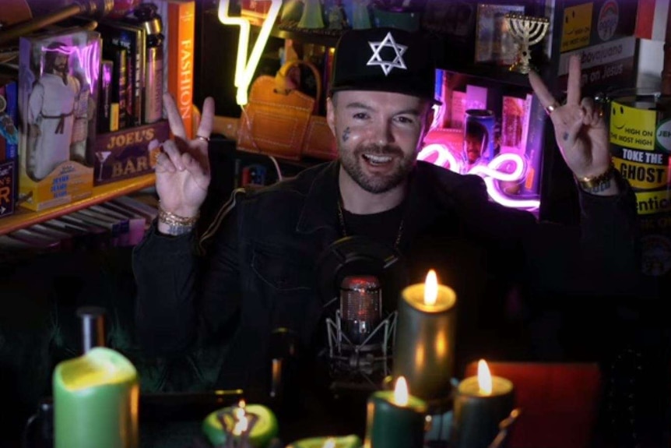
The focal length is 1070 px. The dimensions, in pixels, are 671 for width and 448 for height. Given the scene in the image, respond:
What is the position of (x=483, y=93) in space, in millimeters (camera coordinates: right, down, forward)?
(408, -360, 2953)

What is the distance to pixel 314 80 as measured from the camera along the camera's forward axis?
3.36 meters

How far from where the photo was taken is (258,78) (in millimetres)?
3420

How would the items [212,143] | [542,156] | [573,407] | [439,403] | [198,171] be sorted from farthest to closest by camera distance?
[212,143] → [542,156] → [198,171] → [573,407] → [439,403]

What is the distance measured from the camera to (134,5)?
3115mm

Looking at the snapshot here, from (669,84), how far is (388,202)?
0.84 metres

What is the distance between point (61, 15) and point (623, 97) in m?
1.46

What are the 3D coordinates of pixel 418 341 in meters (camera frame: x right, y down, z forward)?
(0.09, 0.13, 1.18)

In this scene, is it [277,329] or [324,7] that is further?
[324,7]

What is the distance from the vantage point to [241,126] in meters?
3.46

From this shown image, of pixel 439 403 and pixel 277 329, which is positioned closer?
pixel 439 403

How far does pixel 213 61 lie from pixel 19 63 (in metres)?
0.94

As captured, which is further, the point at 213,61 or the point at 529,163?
the point at 213,61

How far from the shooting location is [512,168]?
9.24ft

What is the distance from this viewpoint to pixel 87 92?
9.55 ft

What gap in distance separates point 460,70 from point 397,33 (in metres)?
0.67

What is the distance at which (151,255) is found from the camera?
2076 mm

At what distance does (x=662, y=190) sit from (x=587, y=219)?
43cm

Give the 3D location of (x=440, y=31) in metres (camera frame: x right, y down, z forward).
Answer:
(0.28, -0.52, 2.86)

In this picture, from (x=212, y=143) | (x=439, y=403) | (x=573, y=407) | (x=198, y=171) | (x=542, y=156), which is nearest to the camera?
(x=439, y=403)

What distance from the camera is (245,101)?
3334 mm

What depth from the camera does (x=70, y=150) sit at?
292 centimetres

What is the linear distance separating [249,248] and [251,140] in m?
1.16
